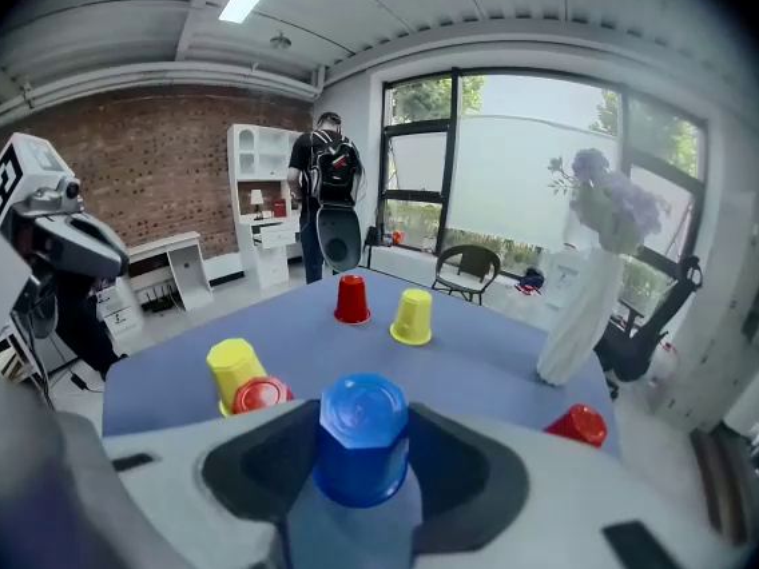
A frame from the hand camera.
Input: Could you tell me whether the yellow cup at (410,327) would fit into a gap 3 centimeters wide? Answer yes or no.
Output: no
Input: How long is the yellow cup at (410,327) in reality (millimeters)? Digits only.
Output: 94
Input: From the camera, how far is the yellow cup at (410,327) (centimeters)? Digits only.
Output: 32.4
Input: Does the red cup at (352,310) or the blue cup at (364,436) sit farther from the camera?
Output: red cup
